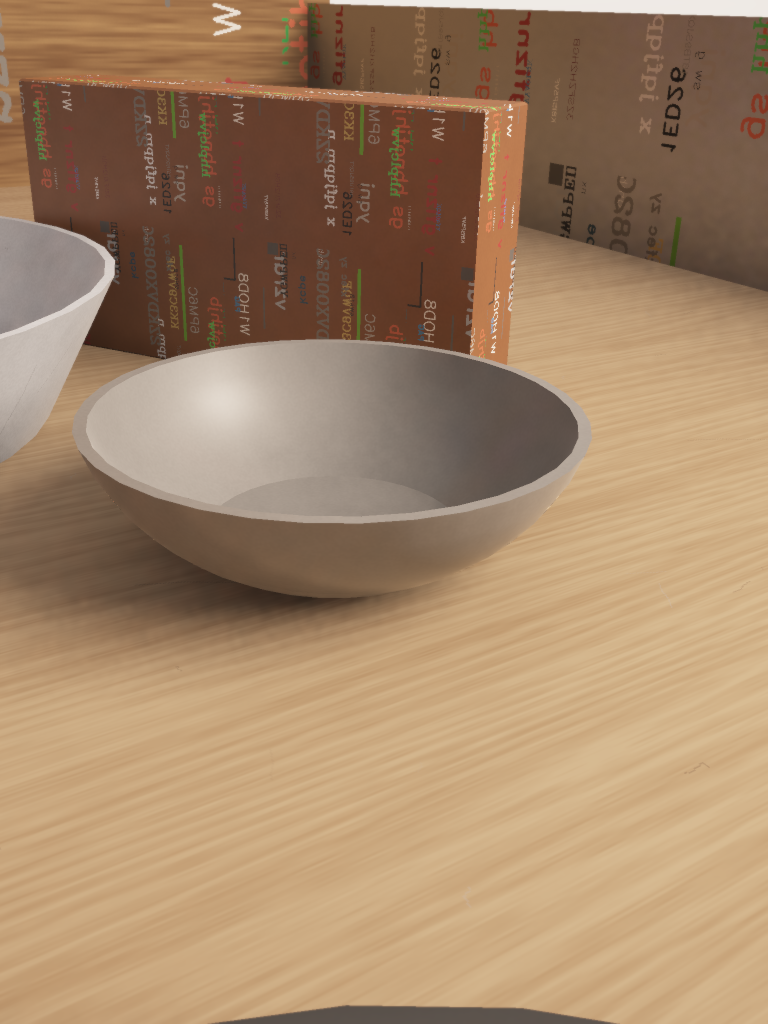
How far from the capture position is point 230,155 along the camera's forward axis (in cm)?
35.2

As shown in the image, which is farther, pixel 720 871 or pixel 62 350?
pixel 62 350

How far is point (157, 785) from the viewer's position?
7.18 inches

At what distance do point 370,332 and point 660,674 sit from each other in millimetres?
177

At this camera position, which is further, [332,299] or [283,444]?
[332,299]

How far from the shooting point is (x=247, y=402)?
296 mm

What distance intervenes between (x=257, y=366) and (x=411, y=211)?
7.7 cm

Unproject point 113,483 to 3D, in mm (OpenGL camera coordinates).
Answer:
(-55, 6, -215)

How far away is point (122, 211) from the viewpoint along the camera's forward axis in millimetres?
379

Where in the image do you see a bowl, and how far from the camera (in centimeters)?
(331, 460), 29.6 centimeters

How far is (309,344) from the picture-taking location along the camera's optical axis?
0.302 metres

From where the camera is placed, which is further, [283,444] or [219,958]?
[283,444]

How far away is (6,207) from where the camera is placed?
2.201 ft

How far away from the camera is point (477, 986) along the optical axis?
147 mm

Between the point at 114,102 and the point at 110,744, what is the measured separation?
25.3 cm

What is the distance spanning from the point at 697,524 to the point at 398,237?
132 mm

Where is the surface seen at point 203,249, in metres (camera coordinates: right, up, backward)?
(-0.063, 0.091, -0.371)

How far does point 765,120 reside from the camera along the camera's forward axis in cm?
50.1
